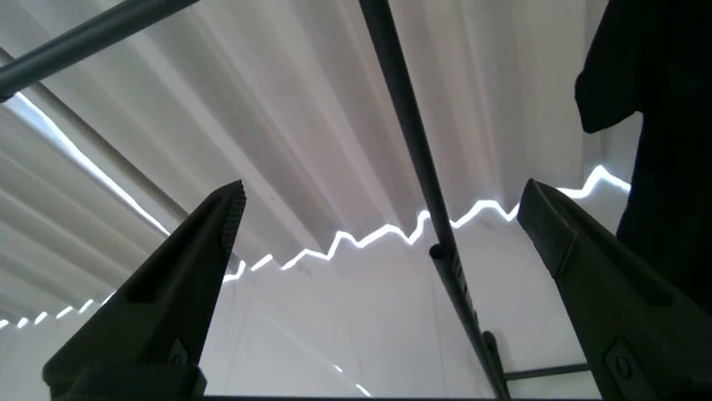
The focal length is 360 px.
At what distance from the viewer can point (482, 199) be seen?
1320 mm

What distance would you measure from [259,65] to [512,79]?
26.41 inches

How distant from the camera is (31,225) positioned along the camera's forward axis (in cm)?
143.9

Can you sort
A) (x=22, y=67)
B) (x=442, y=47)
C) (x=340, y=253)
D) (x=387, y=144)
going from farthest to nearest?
(x=340, y=253) → (x=387, y=144) → (x=442, y=47) → (x=22, y=67)

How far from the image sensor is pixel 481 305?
1168mm

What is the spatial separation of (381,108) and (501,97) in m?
0.335

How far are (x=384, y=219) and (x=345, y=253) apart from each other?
21.7 cm

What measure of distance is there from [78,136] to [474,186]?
1.302 meters

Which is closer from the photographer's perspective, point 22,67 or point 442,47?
point 22,67

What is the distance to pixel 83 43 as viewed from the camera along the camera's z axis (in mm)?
382

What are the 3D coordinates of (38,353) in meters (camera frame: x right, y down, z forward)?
(-1.538, 0.731, 1.767)

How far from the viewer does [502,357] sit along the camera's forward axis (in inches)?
42.03

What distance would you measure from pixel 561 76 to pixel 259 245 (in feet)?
3.965

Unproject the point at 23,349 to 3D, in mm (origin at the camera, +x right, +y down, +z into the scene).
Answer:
(-1663, 733, 1829)

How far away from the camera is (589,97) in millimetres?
523

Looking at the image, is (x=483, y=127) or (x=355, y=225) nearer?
(x=483, y=127)

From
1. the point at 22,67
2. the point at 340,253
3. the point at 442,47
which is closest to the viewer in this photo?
the point at 22,67

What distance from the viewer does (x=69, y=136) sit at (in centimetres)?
113.3

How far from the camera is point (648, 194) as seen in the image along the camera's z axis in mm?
576

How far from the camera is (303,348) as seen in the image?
4.315 feet

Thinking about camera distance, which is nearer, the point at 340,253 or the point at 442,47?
the point at 442,47

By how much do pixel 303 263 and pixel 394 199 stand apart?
48.8 centimetres

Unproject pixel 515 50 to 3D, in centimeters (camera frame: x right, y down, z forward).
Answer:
(40.7, -38.4, 90.3)
